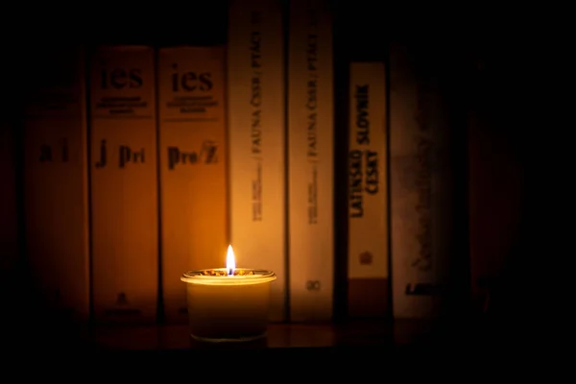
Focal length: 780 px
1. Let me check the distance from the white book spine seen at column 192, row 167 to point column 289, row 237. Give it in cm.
roughly 9 centimetres
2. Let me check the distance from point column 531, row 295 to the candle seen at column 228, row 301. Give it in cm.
roughly 23 centimetres
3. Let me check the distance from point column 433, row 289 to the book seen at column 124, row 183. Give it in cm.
roughly 25 centimetres
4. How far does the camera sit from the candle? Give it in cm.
I'd say 54 centimetres.
